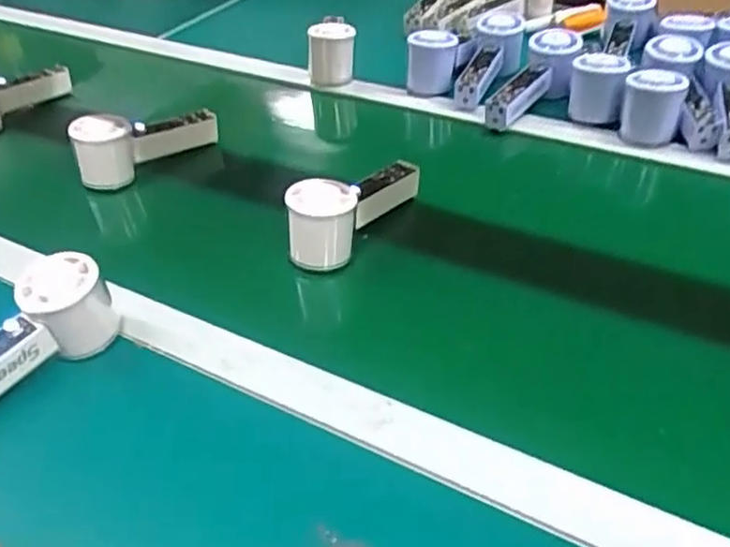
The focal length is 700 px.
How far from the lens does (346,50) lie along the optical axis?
88.8 cm

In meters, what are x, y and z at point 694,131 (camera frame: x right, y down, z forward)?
(0.326, -0.140, 0.714)

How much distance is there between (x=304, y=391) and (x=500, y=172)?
1.498 feet

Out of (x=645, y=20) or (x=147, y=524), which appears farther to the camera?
(x=645, y=20)

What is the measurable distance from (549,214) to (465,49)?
232 millimetres

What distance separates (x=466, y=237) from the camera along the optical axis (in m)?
0.635

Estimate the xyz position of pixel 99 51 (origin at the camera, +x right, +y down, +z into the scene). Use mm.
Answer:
(-421, -352, 1113)

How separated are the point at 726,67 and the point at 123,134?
62.2 cm

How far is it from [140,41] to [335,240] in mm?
628

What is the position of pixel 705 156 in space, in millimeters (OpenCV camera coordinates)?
(340, -116, 720)

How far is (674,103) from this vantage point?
71.9 centimetres

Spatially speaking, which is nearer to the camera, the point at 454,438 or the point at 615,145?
the point at 454,438

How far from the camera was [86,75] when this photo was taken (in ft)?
3.840

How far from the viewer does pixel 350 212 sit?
551 millimetres

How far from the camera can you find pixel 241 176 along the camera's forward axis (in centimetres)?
75.6

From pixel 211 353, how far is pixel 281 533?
0.160 m

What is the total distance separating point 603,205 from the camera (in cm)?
86.5

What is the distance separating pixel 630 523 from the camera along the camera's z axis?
0.383m

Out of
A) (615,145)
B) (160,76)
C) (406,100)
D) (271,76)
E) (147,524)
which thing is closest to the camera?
(147,524)

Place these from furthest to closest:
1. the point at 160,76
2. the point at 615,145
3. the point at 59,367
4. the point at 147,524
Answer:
the point at 160,76 > the point at 615,145 > the point at 59,367 > the point at 147,524

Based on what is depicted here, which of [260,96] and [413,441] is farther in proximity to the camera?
[260,96]

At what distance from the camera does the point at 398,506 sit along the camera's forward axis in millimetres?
397

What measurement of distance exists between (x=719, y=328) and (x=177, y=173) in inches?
21.53
